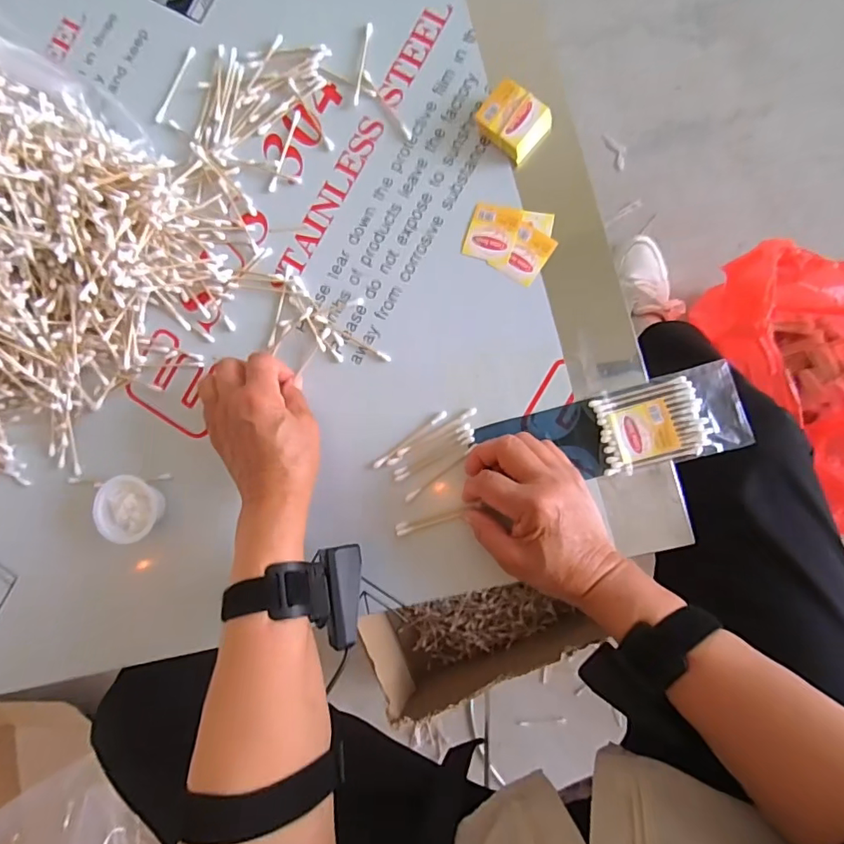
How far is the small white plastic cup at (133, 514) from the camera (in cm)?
43.7
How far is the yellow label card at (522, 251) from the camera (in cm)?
40.9
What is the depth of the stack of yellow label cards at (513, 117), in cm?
40.6
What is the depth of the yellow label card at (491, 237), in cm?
41.3
